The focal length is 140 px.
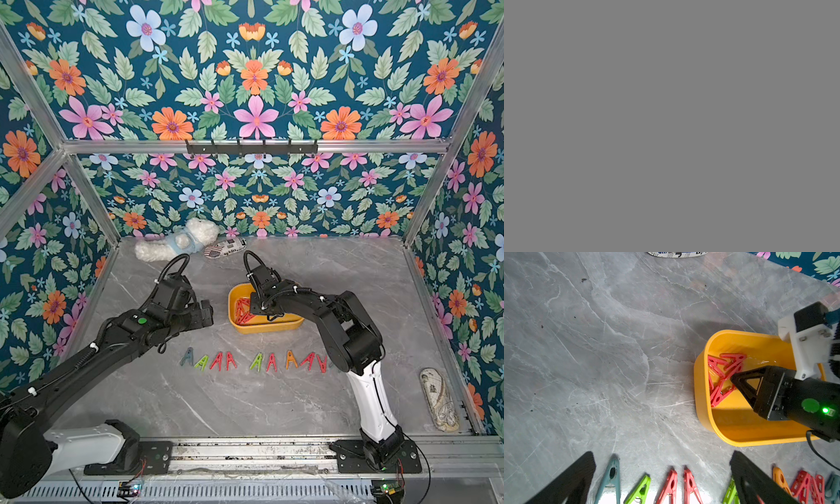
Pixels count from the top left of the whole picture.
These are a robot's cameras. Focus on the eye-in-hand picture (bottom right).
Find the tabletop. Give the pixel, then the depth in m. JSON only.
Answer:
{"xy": [580, 339], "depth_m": 0.225}

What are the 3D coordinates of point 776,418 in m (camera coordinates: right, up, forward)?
(0.136, -0.050, 0.190)

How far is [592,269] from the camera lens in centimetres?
25.3

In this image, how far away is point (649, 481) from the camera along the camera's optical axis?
20.8 centimetres

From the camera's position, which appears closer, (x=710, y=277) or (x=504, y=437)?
(x=504, y=437)

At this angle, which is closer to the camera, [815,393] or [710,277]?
[815,393]

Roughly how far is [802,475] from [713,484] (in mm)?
197

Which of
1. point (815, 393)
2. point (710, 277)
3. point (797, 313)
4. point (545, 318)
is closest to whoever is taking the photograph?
point (815, 393)

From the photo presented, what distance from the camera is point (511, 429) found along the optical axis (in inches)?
7.05

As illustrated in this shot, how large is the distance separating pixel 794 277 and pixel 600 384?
0.581 m

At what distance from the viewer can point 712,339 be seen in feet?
0.711

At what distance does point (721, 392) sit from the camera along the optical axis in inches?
10.56

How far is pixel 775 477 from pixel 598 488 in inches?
12.12

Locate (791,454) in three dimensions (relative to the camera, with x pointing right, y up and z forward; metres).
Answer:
(0.246, -0.147, 0.300)

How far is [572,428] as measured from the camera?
0.199 metres

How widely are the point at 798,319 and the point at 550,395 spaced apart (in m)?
0.355

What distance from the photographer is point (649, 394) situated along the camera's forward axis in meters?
0.239

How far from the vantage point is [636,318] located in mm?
259
